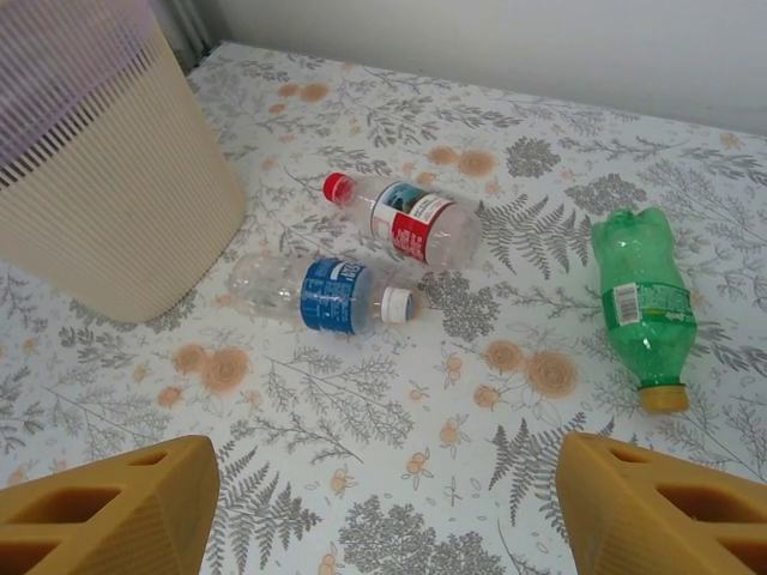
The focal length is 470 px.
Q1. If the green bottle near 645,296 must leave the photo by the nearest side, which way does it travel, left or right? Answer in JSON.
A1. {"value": "right"}

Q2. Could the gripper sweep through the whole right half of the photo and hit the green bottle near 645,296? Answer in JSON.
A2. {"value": "yes"}

